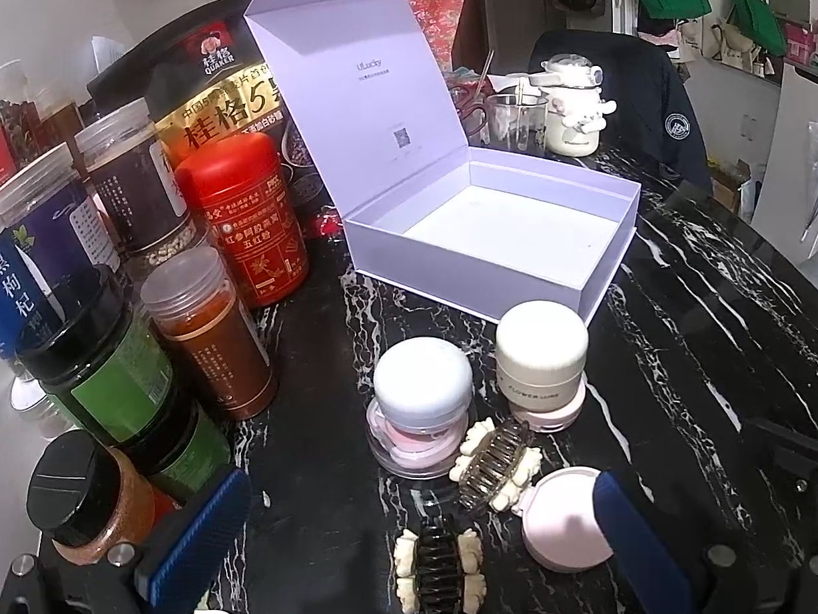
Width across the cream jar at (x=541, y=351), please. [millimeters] approx. 50 mm
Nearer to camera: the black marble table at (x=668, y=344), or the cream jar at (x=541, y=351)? the cream jar
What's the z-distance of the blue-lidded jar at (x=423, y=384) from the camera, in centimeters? approx. 19.5 cm
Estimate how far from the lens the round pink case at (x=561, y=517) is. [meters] approx. 0.195 m
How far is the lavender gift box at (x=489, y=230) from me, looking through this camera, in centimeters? approx. 42.5 cm
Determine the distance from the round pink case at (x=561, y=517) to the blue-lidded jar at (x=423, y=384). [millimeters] approx. 104 mm
